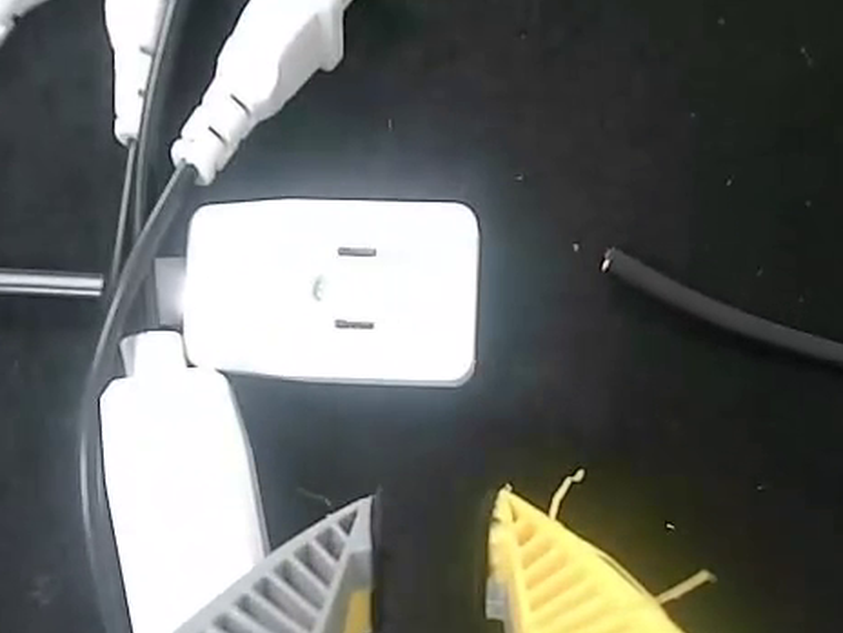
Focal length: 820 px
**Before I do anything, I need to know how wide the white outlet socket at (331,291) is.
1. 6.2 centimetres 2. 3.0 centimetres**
2.

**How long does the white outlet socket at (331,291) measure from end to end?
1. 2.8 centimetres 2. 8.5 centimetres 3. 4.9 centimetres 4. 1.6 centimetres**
3.

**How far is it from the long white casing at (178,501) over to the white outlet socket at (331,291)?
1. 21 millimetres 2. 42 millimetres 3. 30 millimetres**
2.

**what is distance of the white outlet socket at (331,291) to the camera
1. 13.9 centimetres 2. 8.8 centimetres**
1.

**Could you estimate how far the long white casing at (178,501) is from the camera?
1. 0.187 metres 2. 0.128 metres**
2.

